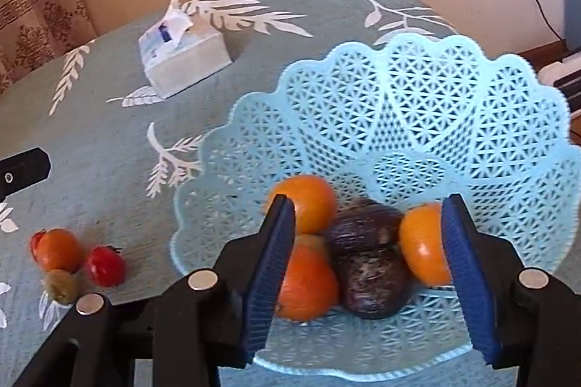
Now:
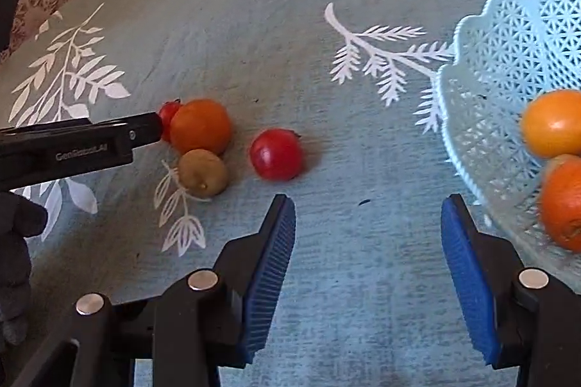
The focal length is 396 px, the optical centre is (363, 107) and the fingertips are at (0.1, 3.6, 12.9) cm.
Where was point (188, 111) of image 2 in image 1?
[46, 240]
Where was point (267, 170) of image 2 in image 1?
[98, 280]
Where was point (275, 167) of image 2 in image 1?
[101, 277]
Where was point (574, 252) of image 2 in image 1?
[299, 322]
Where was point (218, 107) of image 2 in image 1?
[67, 233]
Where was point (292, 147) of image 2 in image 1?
[113, 259]
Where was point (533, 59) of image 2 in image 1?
[289, 147]
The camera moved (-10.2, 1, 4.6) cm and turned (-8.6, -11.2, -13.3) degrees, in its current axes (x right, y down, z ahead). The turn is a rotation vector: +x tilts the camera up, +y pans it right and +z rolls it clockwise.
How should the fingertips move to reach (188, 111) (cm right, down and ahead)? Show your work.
In image 1: (46, 240)
Lens distortion: too large to triangulate
Depth ≈ 22.0 cm
Right of the camera ≈ -10.5 cm
Down from the camera ≈ 0.2 cm
Offset = (right, down, depth) - fingertips = (-10.5, 0.2, 22.0) - (0.1, 3.6, 12.9) = (-10.6, -3.4, 9.1) cm
Between the fingers? no
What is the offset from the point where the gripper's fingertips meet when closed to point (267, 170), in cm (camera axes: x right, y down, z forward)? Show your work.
In image 1: (98, 280)
Lens distortion: too large to triangulate
Depth ≈ 20.1 cm
Right of the camera ≈ -5.0 cm
Down from the camera ≈ 3.3 cm
Offset = (right, down, depth) - fingertips = (-5.0, 3.3, 20.1) - (0.1, 3.6, 12.9) = (-5.1, -0.3, 7.2) cm
Between the fingers? no
